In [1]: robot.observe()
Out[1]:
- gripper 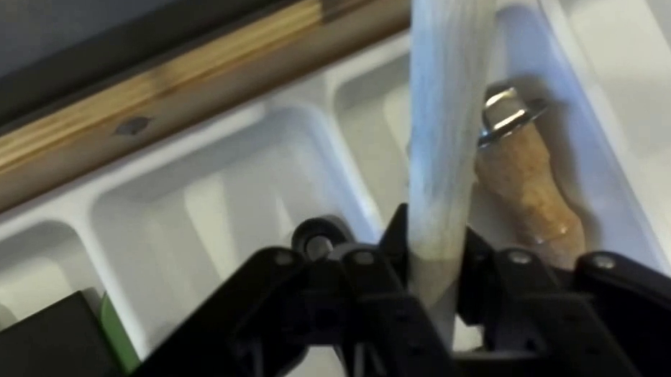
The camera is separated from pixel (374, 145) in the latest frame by 23.0 cm.
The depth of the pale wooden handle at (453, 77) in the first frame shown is 10.3 cm.
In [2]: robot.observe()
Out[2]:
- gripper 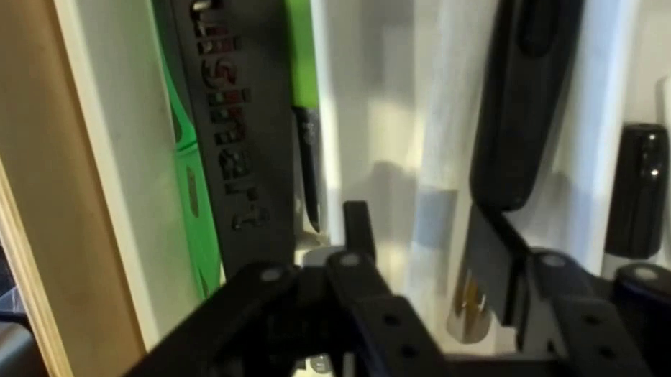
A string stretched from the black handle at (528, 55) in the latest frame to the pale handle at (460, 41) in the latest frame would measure 2.4 cm.
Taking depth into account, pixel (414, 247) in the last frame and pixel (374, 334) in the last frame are 14.7 cm apart.
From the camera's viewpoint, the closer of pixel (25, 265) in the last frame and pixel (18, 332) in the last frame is pixel (25, 265) in the last frame.
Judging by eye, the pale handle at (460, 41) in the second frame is 19.5 cm from the camera.
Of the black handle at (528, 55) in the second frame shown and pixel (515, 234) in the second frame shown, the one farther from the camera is the black handle at (528, 55) in the second frame shown.
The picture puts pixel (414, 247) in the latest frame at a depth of 23.7 cm.
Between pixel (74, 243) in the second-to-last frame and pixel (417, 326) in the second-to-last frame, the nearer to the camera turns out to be pixel (417, 326) in the second-to-last frame.
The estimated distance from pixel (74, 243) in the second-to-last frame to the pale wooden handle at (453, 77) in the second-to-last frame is 17.2 cm.
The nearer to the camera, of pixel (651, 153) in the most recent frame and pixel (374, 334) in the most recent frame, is pixel (374, 334) in the most recent frame.
